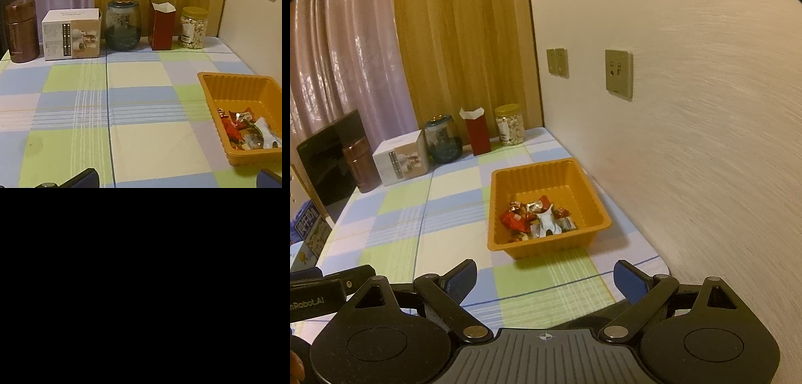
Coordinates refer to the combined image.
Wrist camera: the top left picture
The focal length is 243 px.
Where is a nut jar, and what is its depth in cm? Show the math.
Location: (193, 29)
Opposite edges: (180, 26), (206, 29)
Size in pixels = √((206 - 180)² + (29 - 26)²) = 26 px
True size ≈ 9.0 cm
Distance = focal length × true size / size in pixels = 243 × 9.0 / 26 = 84.1 cm
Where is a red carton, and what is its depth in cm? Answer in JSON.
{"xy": [162, 27], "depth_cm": 75.2}
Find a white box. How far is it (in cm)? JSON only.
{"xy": [72, 35], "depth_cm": 65.8}
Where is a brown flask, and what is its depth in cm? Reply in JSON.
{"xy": [21, 30], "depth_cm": 60.2}
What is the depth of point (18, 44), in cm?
61.9
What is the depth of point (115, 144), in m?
0.451
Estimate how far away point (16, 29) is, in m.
0.589
